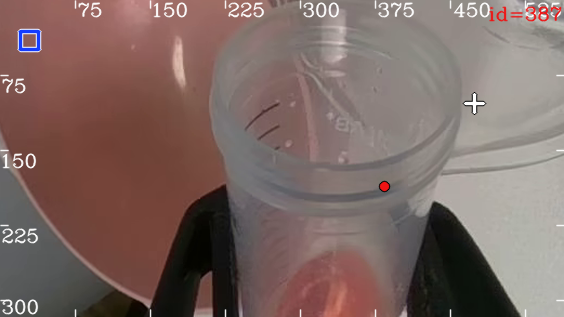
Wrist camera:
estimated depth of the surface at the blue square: 27.4 centimeters
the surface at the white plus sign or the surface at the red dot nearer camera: the surface at the red dot
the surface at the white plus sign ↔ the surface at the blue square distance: 16.9 centimeters
